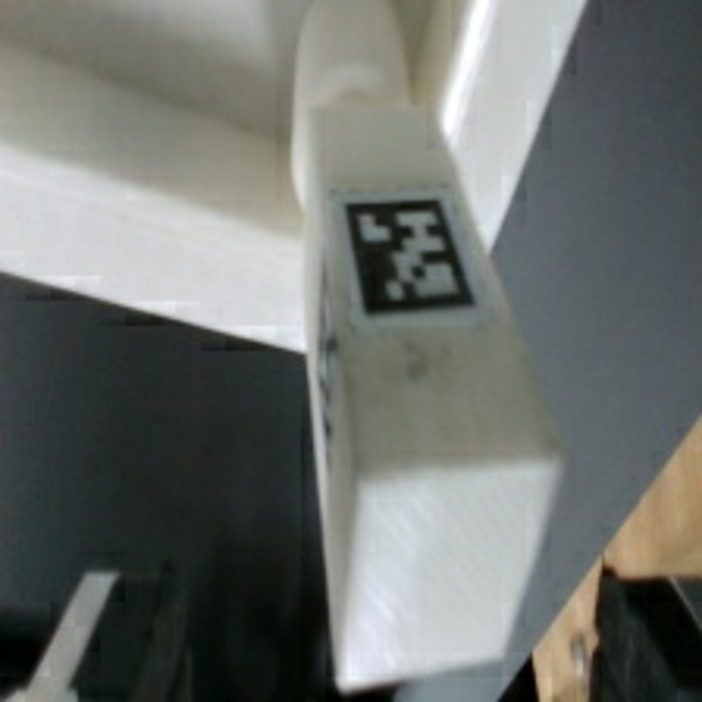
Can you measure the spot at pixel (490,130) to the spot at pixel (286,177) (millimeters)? Approx. 60mm
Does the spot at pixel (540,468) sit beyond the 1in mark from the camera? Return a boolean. True
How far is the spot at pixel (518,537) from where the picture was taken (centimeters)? Approx. 7.5cm
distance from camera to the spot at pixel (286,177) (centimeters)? Approx. 15.2cm
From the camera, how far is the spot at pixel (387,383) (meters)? Approx. 0.075m
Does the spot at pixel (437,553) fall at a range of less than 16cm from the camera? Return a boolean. True
